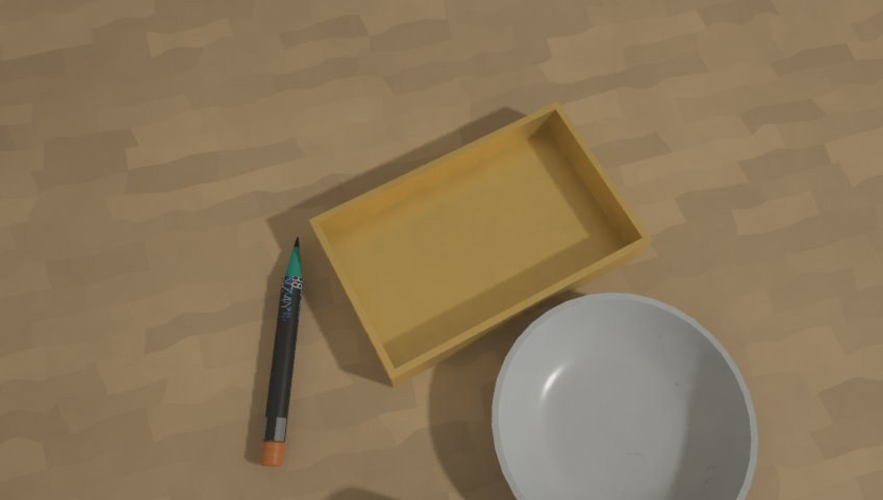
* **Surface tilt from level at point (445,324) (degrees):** 0
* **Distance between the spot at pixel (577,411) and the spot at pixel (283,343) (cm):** 14.3
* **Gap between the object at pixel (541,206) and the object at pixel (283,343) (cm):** 0.8
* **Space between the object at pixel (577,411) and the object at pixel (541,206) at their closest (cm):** 0.7
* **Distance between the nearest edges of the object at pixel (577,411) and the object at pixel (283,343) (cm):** 9.5
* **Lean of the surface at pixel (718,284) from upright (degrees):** 90
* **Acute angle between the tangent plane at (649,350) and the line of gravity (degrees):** 54
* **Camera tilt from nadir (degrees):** 20
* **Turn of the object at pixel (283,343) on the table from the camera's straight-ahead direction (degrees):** 1
